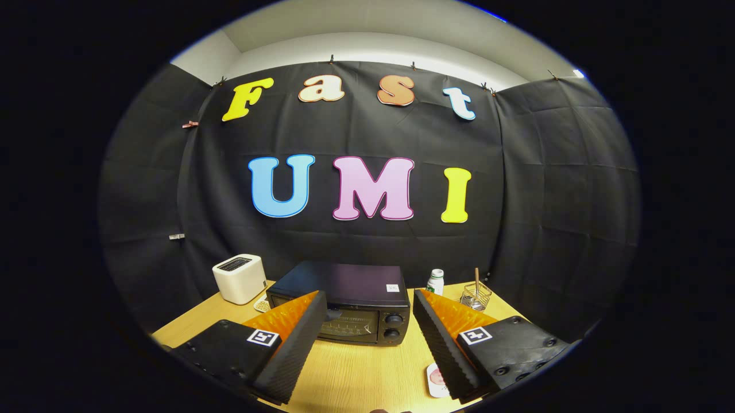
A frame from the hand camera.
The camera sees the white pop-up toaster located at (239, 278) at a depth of 47.9 centimeters.
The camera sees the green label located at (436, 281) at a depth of 50.0 centimeters.
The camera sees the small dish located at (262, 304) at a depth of 49.2 centimeters.
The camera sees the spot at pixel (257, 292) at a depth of 56.1 centimeters.
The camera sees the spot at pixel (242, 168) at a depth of 72.3 centimeters.
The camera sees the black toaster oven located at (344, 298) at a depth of 35.8 centimeters.
